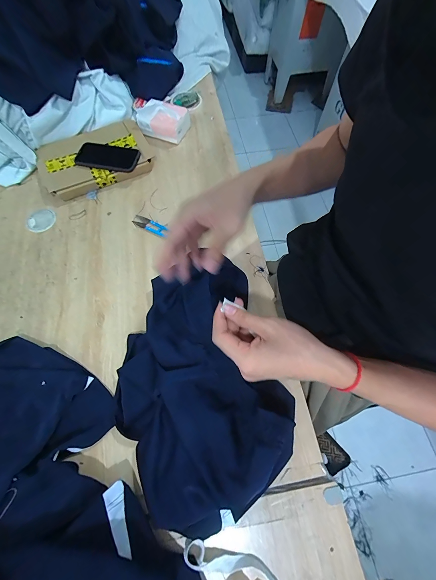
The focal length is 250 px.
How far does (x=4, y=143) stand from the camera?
63.0 centimetres

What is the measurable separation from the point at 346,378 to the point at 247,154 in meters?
1.977

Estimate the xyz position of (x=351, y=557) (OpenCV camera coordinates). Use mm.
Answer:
(191, 384, 359)

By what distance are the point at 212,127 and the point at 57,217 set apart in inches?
19.51

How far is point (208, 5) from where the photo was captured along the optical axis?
0.892 m

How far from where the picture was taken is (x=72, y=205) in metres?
0.627

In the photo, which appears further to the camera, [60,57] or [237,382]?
[60,57]

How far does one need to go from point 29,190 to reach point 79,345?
1.485ft

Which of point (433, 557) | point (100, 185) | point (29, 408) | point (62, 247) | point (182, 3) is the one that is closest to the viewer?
point (29, 408)

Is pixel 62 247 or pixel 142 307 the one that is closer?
pixel 142 307

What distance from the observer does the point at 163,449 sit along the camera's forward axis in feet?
1.234

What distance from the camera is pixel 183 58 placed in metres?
0.805

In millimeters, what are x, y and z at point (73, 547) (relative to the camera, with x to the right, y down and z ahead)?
(-174, 311, 302)

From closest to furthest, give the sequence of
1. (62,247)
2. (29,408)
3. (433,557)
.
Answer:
(29,408) < (62,247) < (433,557)

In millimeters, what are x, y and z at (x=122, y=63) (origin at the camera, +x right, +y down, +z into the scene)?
(-264, -627, 691)

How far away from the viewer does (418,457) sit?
3.627 ft

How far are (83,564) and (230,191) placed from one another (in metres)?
0.495

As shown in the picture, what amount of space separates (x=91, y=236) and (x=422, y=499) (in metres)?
1.638

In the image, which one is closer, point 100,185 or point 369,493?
point 100,185

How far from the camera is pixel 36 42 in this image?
0.560 metres

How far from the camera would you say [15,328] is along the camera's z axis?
0.496 m

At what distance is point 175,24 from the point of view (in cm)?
78.4

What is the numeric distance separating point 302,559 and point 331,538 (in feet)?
0.167
